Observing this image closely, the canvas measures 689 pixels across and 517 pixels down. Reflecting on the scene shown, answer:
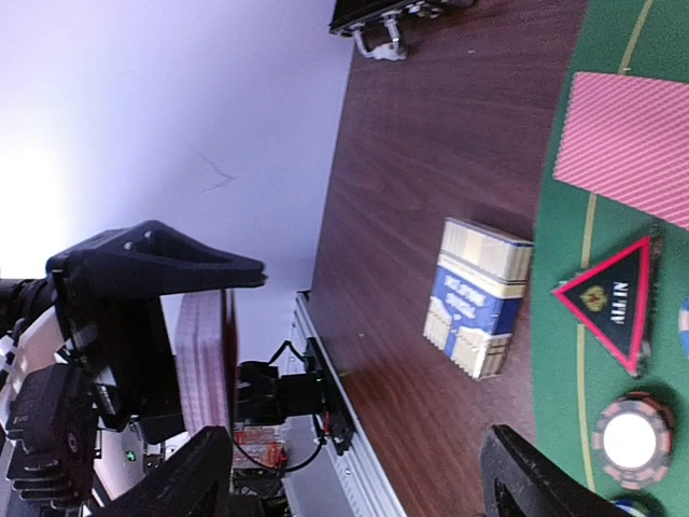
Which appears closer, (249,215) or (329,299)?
(329,299)

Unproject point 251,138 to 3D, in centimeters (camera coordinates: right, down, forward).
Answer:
(-15.1, -17.9, 52.8)

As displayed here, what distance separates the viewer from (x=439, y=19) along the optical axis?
276mm

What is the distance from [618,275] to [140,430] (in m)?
0.244

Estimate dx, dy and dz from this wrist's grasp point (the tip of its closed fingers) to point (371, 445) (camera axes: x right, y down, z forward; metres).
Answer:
(0.024, 0.165, 0.292)

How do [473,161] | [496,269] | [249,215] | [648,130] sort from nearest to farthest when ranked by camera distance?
[648,130], [496,269], [473,161], [249,215]

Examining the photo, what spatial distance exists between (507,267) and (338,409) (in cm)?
34.4

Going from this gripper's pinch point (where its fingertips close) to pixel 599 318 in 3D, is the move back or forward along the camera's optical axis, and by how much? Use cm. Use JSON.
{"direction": "forward", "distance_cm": 5.0}

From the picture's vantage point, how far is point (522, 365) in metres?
0.200

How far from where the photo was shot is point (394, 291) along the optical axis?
0.354 m

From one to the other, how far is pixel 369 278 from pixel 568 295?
262mm

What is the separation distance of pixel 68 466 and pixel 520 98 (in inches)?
11.43

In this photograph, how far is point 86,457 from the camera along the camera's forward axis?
97 millimetres

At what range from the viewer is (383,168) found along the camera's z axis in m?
0.378

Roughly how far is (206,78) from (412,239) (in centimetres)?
39.0

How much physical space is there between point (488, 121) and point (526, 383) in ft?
0.576

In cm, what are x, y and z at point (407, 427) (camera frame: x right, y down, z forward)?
(5.4, 16.2, 31.7)

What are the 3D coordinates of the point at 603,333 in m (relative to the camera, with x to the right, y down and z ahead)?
(0.118, 0.036, 0.139)

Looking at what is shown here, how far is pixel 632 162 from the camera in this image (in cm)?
13.3

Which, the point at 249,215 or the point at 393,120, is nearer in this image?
the point at 393,120

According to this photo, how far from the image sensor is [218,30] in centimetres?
43.9

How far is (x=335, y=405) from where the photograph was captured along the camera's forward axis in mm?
466

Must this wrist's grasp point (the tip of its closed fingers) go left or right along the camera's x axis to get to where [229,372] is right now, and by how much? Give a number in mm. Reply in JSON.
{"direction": "left", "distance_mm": 44}

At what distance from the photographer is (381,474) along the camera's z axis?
0.357 meters

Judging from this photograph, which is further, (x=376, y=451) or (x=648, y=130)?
(x=376, y=451)

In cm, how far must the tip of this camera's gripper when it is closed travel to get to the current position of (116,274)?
11.9

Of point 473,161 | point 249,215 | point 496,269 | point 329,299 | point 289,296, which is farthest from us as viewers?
point 289,296
